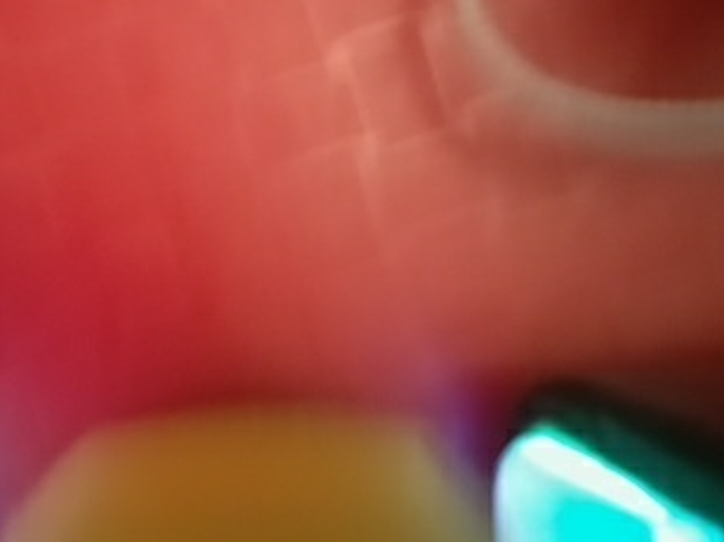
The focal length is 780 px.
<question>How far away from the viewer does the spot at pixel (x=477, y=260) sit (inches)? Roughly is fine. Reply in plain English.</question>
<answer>Looking through the camera, the spot at pixel (x=477, y=260) is about 3 in away.</answer>
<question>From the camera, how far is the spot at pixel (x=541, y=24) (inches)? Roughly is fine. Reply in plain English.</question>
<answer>From where the picture was taken, the spot at pixel (x=541, y=24) is about 3 in away.</answer>
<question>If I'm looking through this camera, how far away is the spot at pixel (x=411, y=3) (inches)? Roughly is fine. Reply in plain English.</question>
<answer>Measured from the camera, the spot at pixel (x=411, y=3) is 3 in away.</answer>
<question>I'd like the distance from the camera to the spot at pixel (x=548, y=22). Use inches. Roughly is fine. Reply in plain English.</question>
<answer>In camera coordinates, the spot at pixel (x=548, y=22) has a depth of 3 in.</answer>
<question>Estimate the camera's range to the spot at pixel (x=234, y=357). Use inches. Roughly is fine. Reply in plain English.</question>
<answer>The z-distance from the camera to the spot at pixel (x=234, y=357) is 3 in.</answer>
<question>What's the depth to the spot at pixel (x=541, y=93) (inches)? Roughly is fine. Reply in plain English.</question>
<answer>The camera is separated from the spot at pixel (x=541, y=93) by 3 in.</answer>
